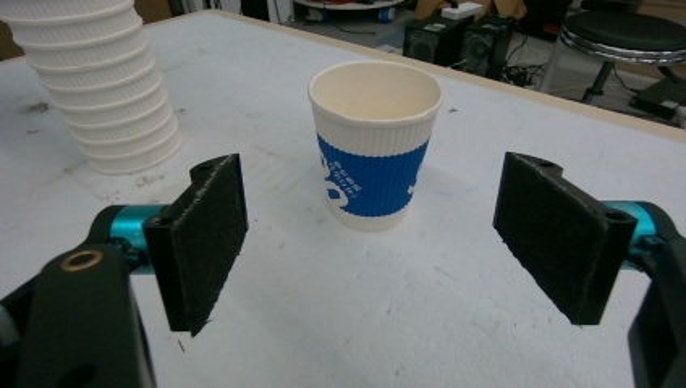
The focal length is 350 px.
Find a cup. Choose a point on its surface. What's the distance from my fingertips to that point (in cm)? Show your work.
Where the fingertips would meet: pixel (370, 214), depth ≈ 11.2 cm
Cup: pixel (374, 97), depth ≈ 24.2 cm
Ahead = object depth − fingertip depth = 24.2 − 11.2 = 13.0 cm
Right of the fingertips ≈ 1.3 cm
Down from the fingertips ≈ -7.2 cm
Straight-line distance = √(ahead² + right² + down²) = √(13.0² + 1.3² + (-7.2)²) = 14.9 cm
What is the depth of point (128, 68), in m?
0.250
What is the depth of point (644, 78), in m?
1.873
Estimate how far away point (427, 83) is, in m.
0.217
